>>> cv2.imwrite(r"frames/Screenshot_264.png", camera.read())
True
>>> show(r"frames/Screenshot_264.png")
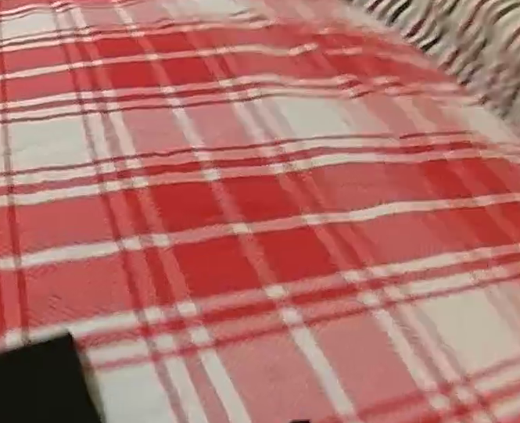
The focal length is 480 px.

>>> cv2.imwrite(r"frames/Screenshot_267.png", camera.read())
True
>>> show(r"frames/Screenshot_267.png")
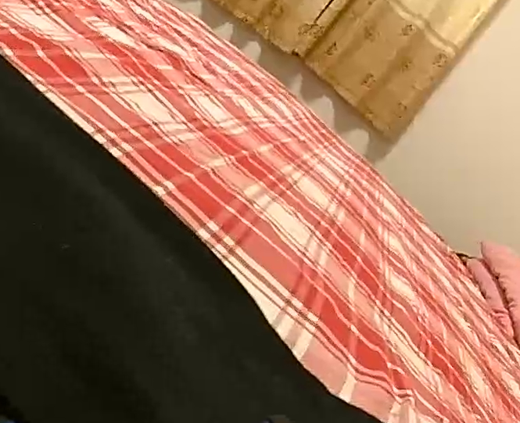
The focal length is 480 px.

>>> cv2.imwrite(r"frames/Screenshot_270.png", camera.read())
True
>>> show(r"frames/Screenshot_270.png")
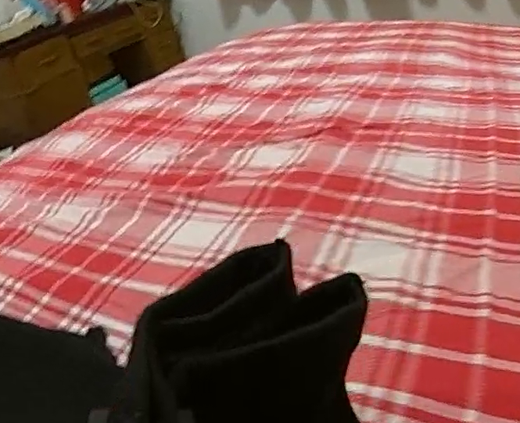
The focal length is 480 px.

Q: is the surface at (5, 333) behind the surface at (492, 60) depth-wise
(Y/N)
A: N
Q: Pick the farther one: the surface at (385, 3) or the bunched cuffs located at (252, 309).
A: the surface at (385, 3)
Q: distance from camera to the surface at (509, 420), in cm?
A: approx. 21.2 cm
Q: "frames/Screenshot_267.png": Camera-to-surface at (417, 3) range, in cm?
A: approx. 219.0 cm
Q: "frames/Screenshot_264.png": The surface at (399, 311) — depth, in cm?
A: approx. 21.4 cm
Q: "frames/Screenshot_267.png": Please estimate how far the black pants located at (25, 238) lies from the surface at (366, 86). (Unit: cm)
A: approx. 234.9 cm
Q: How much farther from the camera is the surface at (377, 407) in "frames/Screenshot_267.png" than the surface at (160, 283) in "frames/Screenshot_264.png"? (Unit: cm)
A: 6.7 cm
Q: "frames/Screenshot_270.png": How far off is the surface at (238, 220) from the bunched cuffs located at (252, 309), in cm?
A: approx. 29.4 cm
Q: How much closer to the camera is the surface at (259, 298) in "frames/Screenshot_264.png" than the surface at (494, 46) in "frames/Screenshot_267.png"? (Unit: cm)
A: 196.6 cm
